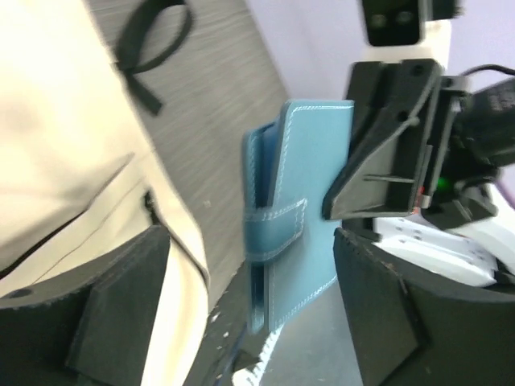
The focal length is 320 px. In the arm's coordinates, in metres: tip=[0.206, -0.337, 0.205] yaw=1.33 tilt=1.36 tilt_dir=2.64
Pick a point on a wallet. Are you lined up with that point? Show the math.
Wallet: at (302, 226)
Going straight down, the gripper lands at: (251, 233)
Error right in the picture ≈ 0.015 m
Error up in the picture ≈ 0.003 m
Picture right, in the arm's axes = (cos(yaw), sin(yaw)) = (cos(1.33), sin(1.33)) = (0.238, 0.971)
Picture up, in the arm's axes = (-sin(yaw), cos(yaw)) = (-0.971, 0.238)
Move = error right · picture right + error up · picture up = 0.015 · (0.238, 0.971) + 0.003 · (-0.971, 0.238) = (0.001, 0.015) m
New position = tip + move = (0.206, -0.337) + (0.001, 0.015) = (0.207, -0.322) m
Distance to move = √(0.001² + 0.015²) = 0.015 m
Lined up (within 0.02 m)? 0.015 < 0.02, so yes
